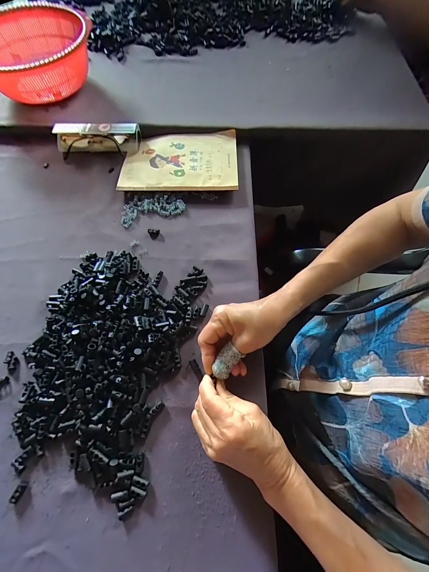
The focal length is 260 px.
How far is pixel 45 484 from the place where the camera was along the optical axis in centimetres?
28.6

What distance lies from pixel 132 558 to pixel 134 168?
0.53 m

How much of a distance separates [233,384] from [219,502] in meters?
0.12

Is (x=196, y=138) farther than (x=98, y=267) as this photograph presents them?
Yes

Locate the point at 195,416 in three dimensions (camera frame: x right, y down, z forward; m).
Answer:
(-0.021, 0.144, 0.280)

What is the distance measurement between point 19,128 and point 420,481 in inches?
30.21

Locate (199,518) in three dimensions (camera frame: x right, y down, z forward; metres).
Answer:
(-0.016, 0.249, 0.274)

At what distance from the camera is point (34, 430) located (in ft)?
0.98

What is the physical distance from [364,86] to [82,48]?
0.66 m

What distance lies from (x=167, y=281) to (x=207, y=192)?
17.8 cm

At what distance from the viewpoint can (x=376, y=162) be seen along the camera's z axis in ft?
1.86

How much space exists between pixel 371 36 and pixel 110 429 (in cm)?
95.9

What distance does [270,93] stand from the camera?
0.65 m

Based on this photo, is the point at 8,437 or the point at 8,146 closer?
the point at 8,437

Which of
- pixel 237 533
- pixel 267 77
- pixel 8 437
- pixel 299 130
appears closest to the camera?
pixel 237 533

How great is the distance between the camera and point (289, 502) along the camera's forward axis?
246 mm

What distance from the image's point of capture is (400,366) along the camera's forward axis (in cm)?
21.0

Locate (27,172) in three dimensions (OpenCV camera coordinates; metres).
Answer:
(-0.346, -0.210, 0.471)

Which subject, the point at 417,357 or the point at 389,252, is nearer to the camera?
the point at 417,357

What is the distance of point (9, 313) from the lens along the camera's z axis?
36.2 cm

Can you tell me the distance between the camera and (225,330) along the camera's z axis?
291mm

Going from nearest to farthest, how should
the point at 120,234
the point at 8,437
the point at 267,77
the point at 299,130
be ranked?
1. the point at 8,437
2. the point at 120,234
3. the point at 299,130
4. the point at 267,77

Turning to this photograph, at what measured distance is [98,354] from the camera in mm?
315
